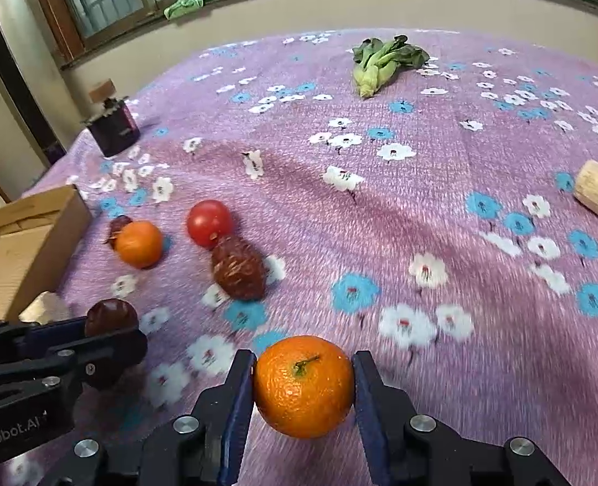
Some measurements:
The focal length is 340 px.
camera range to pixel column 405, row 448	7 cm
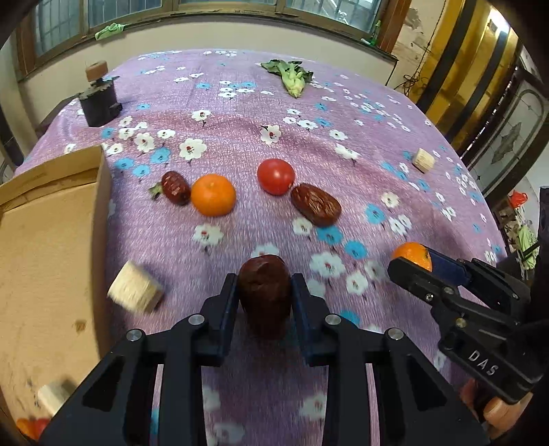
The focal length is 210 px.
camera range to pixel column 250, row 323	11 cm
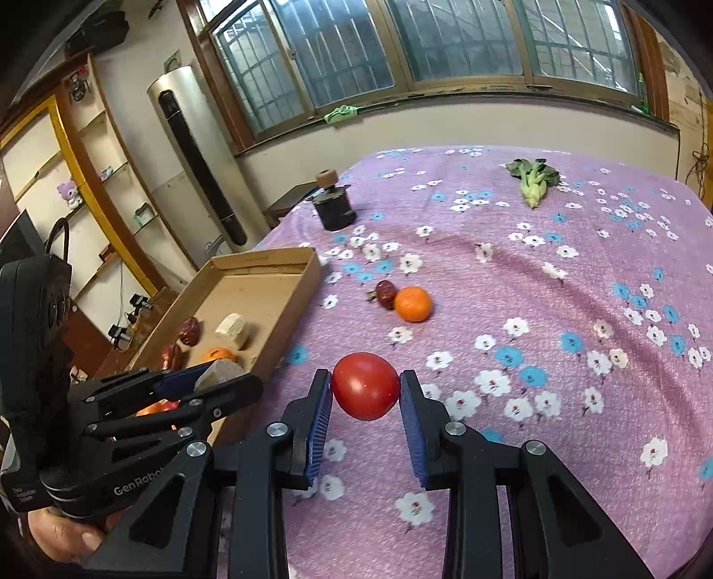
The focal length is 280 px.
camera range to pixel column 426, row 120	107 cm
